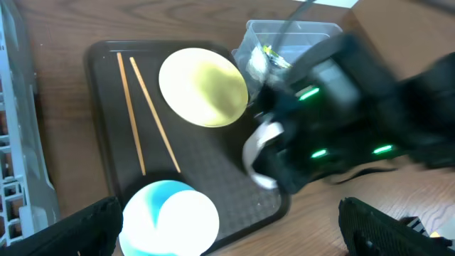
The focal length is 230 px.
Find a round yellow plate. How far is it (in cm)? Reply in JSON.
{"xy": [202, 86], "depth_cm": 47.9}
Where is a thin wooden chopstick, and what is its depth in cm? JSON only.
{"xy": [131, 59], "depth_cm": 44.1}
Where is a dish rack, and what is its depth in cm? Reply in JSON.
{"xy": [29, 203], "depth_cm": 22.0}
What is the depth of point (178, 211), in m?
0.282
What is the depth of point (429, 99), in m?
0.173
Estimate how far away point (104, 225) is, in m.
0.082
